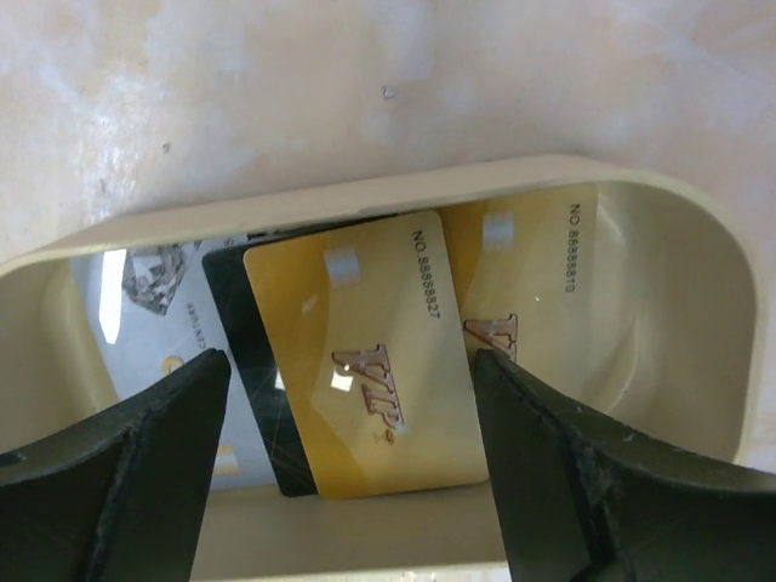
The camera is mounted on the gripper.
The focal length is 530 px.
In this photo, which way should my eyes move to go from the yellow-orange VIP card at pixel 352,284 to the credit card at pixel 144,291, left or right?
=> left
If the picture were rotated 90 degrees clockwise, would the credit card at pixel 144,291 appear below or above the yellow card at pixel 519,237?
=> above
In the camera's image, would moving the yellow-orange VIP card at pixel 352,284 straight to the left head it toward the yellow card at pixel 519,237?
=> no
